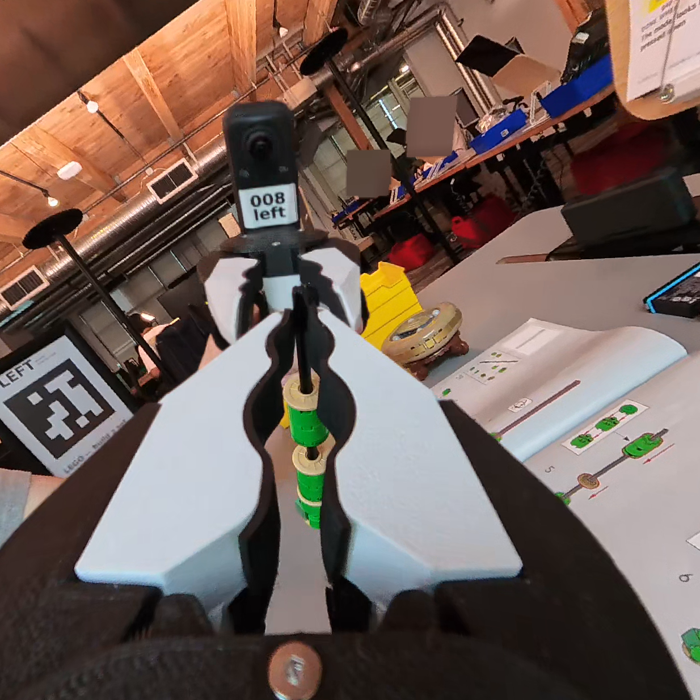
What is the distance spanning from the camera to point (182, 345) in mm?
2487

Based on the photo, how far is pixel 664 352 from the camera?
1.086 feet

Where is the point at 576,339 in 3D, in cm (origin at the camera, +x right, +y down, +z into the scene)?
(19.6, -0.9, 42.6)

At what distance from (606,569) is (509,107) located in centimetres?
370.1

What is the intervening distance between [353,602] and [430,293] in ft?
2.13

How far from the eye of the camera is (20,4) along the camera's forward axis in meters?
2.42

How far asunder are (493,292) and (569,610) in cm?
63.7

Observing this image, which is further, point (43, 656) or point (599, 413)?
point (599, 413)

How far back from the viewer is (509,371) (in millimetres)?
448

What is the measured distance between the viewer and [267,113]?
0.28 m

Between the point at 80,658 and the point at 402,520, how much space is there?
0.152ft

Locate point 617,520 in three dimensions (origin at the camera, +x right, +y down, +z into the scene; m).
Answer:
(0.135, 0.087, 0.249)

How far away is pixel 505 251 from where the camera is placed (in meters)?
0.81

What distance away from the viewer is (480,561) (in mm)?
68

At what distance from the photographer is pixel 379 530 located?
0.07 metres
